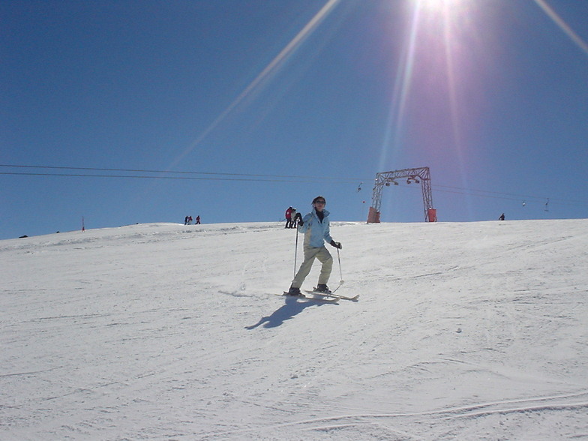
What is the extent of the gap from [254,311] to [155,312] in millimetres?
1562

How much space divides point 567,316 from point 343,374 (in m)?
2.94

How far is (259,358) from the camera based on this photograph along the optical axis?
4.28 meters

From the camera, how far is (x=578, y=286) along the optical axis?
5918mm

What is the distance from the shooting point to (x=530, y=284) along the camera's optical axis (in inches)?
249

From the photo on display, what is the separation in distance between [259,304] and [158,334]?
193 centimetres

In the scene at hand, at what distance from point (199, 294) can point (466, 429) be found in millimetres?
5623

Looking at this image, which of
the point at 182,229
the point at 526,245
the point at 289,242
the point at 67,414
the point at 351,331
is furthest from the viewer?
the point at 182,229

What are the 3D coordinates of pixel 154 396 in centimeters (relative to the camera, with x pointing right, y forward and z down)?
(-122, 352, 154)

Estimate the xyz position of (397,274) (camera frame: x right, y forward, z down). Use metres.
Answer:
(2.17, 8.47, 1.15)

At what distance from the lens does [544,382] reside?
333cm

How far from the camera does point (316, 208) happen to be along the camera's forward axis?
770 cm

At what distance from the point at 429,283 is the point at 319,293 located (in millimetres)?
1992

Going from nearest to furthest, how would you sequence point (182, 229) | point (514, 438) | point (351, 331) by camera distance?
point (514, 438) → point (351, 331) → point (182, 229)

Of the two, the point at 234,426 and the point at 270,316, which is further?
the point at 270,316

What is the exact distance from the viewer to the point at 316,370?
12.8 ft

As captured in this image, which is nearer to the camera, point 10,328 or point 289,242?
point 10,328

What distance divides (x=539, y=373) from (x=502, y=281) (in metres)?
3.57

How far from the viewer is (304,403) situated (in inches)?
130

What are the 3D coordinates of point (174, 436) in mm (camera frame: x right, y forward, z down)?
(-873, 2934, 1573)

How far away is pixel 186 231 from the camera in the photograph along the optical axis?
82.7 ft

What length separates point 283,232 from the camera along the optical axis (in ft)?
68.5

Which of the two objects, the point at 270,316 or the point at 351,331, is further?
the point at 270,316
